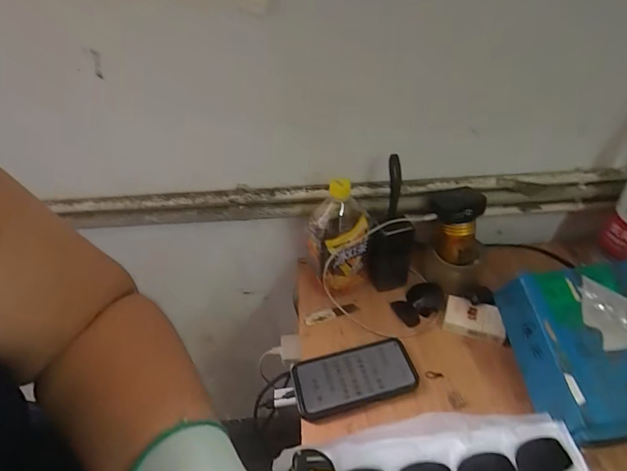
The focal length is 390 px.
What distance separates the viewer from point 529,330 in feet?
1.554

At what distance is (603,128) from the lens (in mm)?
636

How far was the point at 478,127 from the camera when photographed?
62.9cm

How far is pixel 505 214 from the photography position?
69.5cm

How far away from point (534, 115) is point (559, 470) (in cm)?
49.7

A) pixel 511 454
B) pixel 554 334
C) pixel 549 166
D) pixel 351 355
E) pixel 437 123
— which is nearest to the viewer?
pixel 511 454

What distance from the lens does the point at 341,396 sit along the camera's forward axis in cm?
51.2

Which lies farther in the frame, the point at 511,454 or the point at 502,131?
the point at 502,131

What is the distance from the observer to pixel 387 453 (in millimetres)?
361

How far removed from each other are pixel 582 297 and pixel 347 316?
0.323 metres

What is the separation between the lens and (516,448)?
35.6cm

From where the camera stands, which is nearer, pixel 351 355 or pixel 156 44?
pixel 156 44

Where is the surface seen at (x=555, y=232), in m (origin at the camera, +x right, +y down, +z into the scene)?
(0.489, -0.005, 0.759)

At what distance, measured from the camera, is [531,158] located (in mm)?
702

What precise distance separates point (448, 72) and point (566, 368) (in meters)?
0.377

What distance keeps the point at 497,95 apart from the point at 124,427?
0.582 m

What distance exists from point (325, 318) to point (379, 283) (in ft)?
0.484

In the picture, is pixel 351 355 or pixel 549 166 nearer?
pixel 351 355

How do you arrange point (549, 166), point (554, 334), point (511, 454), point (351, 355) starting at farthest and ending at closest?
point (549, 166) → point (351, 355) → point (554, 334) → point (511, 454)

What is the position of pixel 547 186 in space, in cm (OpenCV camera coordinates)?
(41.0, -8.6, 65.9)

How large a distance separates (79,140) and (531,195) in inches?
27.90

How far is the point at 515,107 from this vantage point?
0.579 m

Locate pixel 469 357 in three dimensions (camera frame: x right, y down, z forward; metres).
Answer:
(0.231, 0.180, 0.563)
